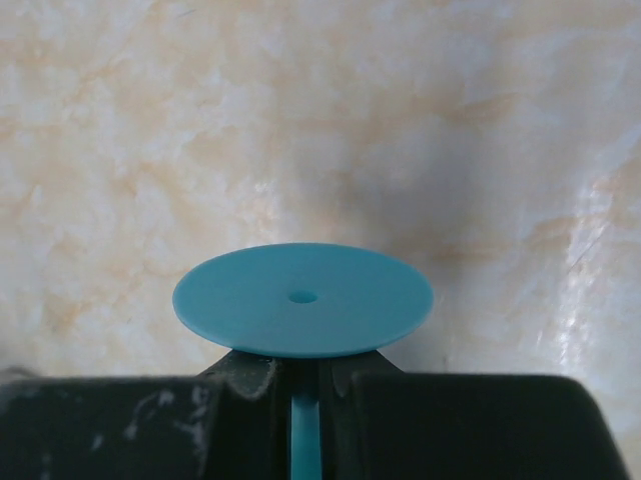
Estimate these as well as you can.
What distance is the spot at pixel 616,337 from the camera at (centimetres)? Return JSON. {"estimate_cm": 13.7}
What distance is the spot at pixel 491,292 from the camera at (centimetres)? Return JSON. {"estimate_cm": 14.9}
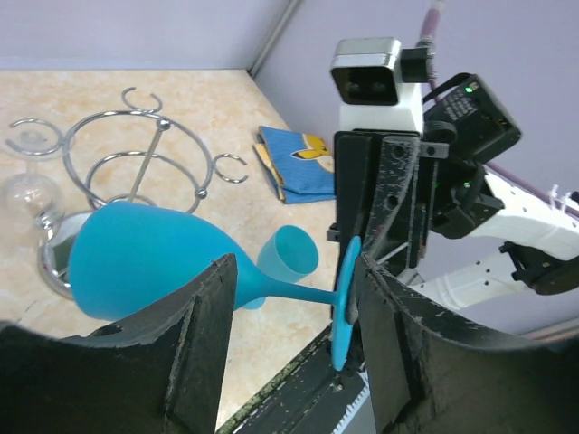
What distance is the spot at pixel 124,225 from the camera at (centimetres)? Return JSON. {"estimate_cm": 19.8}
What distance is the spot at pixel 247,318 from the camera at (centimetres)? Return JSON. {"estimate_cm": 61.8}
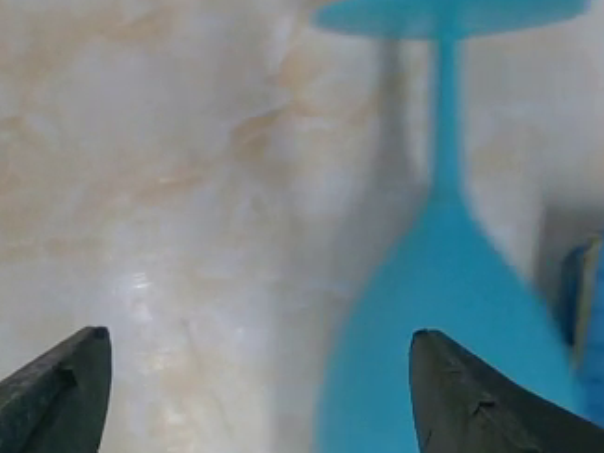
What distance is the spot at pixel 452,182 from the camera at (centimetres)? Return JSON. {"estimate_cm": 24.3}
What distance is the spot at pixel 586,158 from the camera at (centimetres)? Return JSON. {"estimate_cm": 25.1}
